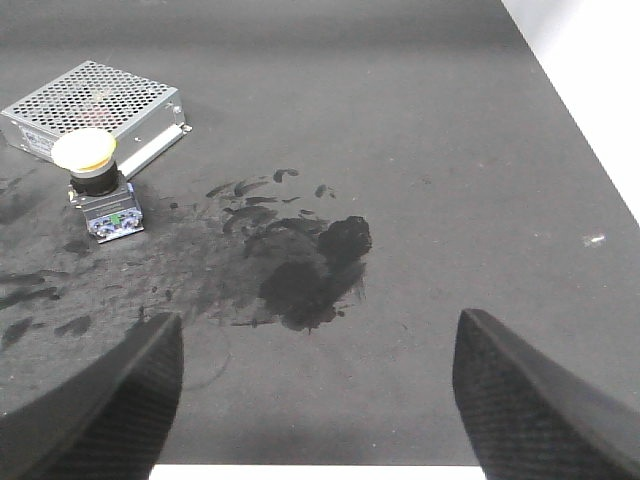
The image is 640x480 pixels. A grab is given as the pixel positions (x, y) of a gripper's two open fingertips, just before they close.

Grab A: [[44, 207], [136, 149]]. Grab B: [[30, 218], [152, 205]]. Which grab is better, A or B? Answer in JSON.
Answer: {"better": "A", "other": "slips"}

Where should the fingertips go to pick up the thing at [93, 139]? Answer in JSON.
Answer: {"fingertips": [[62, 204], [128, 156]]}

